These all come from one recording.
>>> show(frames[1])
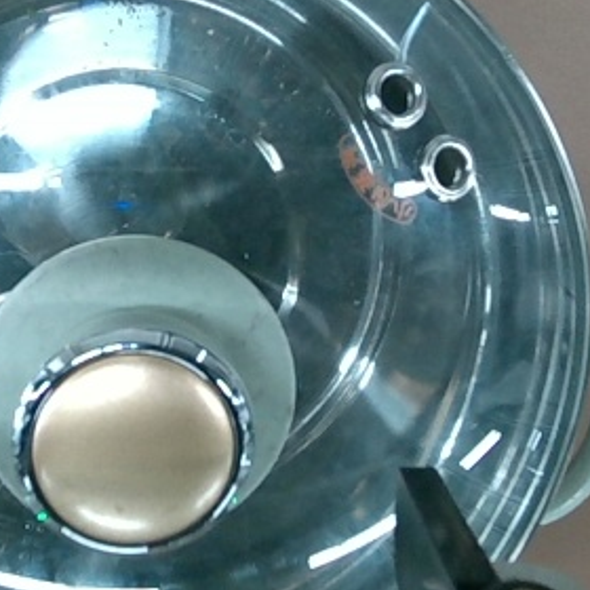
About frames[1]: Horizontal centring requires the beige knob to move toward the right.
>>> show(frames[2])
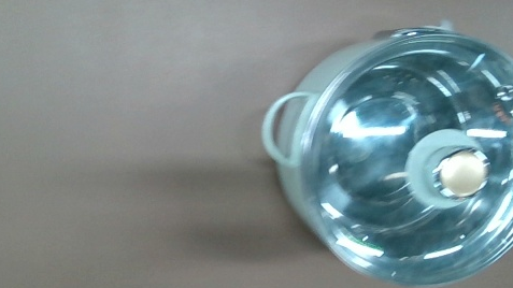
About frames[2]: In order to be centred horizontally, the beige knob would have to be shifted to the left.
